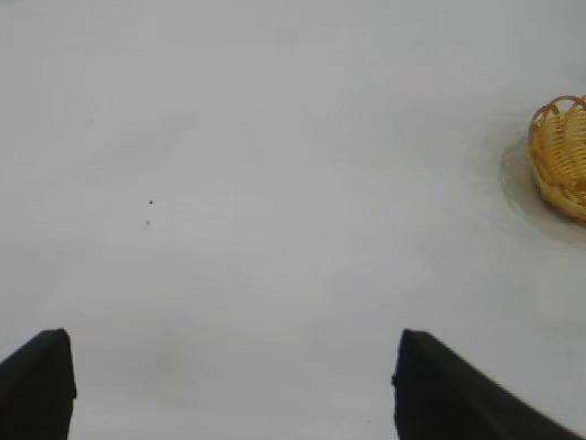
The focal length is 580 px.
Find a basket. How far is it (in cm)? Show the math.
Location: (563, 155)
Edge pixels: (555, 99), (555, 211)
Apparent span = 211 - 99 = 112 px
Physical span ~ 8.1 cm
Depth = focal length * physical span / apparent span = 580 * 8.1 / 112 = 41.9 cm
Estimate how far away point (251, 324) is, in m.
0.361
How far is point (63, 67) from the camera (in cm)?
50.5
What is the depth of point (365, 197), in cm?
42.6
